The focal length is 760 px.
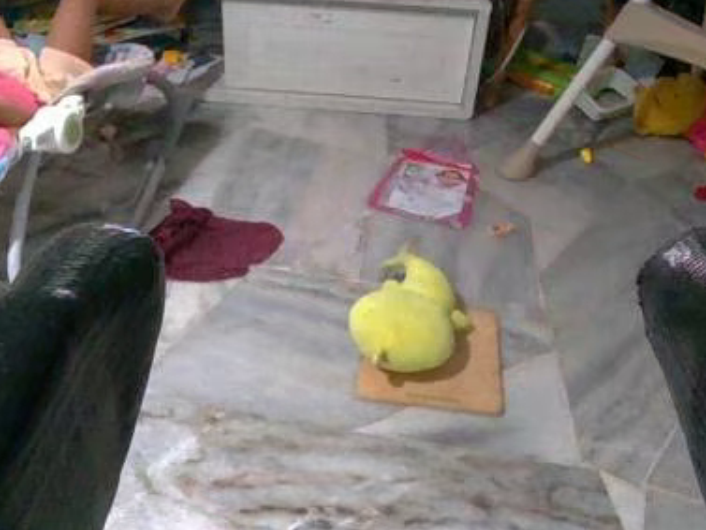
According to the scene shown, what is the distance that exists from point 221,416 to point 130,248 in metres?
0.956

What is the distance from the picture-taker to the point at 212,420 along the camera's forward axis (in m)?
1.007

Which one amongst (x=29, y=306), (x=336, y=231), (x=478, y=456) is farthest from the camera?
(x=336, y=231)

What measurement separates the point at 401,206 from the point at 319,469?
0.578m

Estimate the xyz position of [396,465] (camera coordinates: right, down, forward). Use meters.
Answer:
(0.054, 0.252, 0.971)

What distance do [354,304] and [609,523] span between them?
432 mm

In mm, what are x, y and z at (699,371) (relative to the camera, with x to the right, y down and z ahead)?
(40, 12, 89)

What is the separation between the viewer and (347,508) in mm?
924

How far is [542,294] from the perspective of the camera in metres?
1.230

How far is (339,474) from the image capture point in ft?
3.142

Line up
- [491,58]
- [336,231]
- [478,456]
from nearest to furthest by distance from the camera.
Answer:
[478,456] < [336,231] < [491,58]

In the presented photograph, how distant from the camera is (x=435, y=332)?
105.2 cm

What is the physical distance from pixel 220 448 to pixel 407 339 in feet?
0.937

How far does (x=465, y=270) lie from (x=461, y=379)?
0.240 m

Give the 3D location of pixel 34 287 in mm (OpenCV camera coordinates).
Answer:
(-34, 2, 80)

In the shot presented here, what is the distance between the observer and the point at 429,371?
1.091m

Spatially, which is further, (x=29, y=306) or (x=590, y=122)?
(x=590, y=122)

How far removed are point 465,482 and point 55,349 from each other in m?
0.941

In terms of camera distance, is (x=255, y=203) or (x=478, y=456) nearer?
(x=478, y=456)

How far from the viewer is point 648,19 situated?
51.41 inches

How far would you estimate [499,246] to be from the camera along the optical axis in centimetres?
131.6

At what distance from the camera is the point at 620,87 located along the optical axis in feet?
5.628
